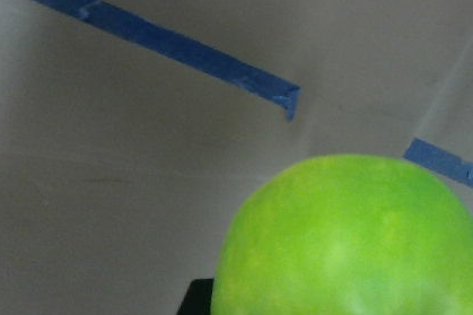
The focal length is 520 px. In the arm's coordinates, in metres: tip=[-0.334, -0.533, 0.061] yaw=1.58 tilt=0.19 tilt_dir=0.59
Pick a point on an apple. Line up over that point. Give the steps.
Apple: at (357, 269)
Spot straight below the gripper: (328, 205)
Gap right in the image ≈ -0.004 m
Gap up in the image ≈ 0.026 m, after correcting for the viewing angle (in raw pixels, the point is below the landing spot)
Image right, in the arm's axes = (cos(yaw), sin(yaw)) = (cos(1.58), sin(1.58)) = (-0.009, 1.000)
Image up, in the arm's axes = (-sin(yaw), cos(yaw)) = (-1.000, -0.009)
Move = gap right · image right + gap up · image up = -0.004 · (-0.009, 1.000) + 0.026 · (-1.000, -0.009) = (-0.026, -0.004) m
Target = tip + move = (-0.334, -0.533) + (-0.026, -0.004) = (-0.360, -0.537) m
Length of the move = √((-0.026)² + (-0.004)²) = 0.026 m
Lined up already (within 0.02 m)? 0.026 ≥ 0.02, so no
